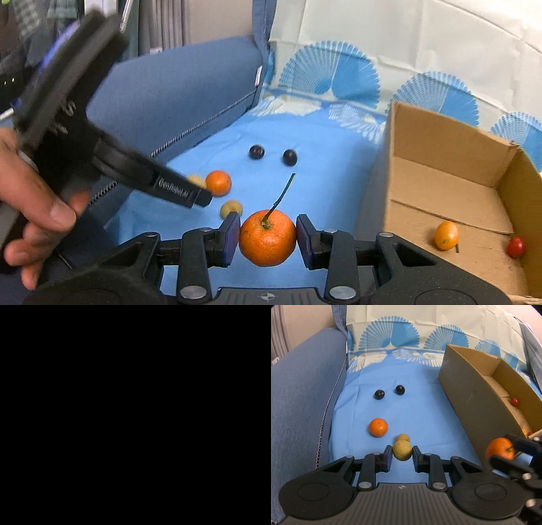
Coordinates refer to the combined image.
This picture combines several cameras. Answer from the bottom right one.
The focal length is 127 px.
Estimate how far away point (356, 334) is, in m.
0.418
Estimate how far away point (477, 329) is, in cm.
47.8
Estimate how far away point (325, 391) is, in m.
0.250
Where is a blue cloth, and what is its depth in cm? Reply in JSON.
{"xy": [423, 410], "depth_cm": 32.1}
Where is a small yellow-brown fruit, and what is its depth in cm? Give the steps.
Position in the image: (402, 451)
Endpoints: (401, 440), (403, 461)
Apparent size = sqrt((403 - 401)^2 + (461 - 440)^2) = 21 px
Actual size ≈ 2.4 cm
Depth = focal length * actual size / apparent size = 127 * 2.4 / 21 = 14.5 cm
